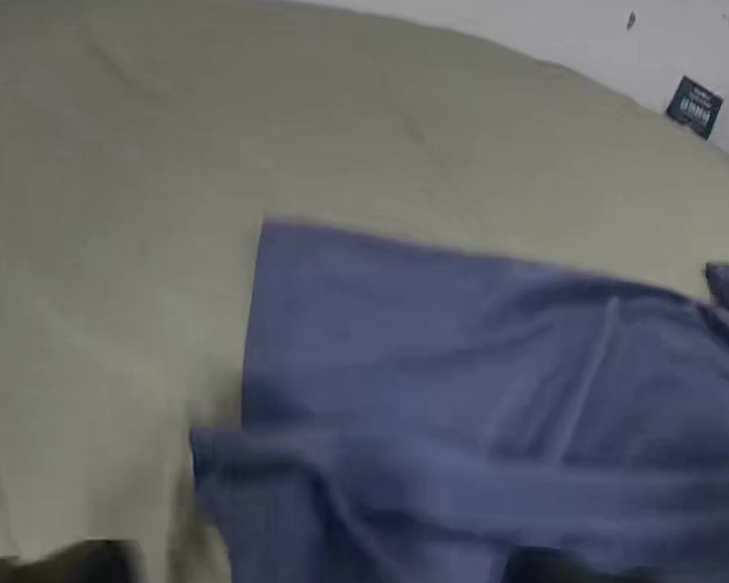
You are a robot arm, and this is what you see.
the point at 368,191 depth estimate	0.358 m
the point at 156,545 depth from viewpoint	0.161 m
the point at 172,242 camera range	0.276 m
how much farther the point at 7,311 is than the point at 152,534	0.051 m
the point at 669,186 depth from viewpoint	0.604 m
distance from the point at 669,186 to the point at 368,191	0.523 m
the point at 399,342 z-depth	0.251 m
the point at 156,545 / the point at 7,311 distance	0.162 m
